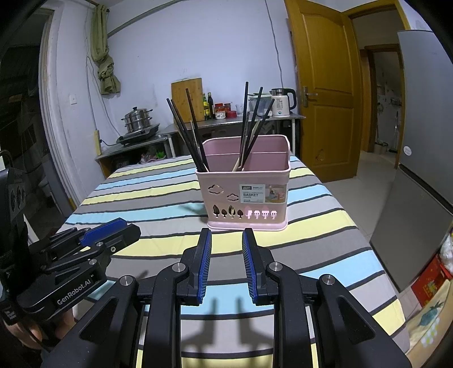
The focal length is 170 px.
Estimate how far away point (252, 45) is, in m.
1.27
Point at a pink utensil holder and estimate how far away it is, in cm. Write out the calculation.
Pixel: (250, 197)
Edges: (199, 182), (287, 182)
Size in pixels = 287 - 199 = 88 px
Physical size ≈ 13.6 cm
Distance from the camera = focal length × physical size / size in pixels = 170 × 13.6 / 88 = 26.3 cm
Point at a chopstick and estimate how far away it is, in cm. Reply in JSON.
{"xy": [197, 137], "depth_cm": 27.6}
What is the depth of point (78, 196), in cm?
107.7
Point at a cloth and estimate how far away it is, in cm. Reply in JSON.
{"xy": [227, 331], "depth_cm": 14.8}
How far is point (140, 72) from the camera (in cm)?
133.1
